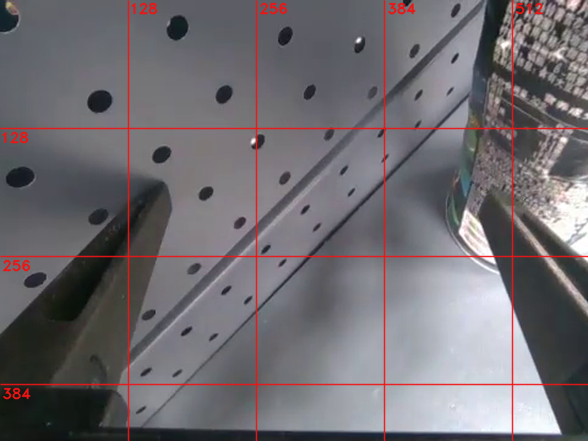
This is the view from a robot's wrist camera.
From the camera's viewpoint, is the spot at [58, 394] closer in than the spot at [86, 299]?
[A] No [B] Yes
B
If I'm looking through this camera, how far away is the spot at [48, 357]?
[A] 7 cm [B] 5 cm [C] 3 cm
A
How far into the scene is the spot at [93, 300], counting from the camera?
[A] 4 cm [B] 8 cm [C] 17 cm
B
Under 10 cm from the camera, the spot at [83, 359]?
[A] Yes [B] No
A
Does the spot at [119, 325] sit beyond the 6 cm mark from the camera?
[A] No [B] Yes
B
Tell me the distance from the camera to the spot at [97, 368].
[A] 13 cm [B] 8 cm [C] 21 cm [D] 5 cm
B
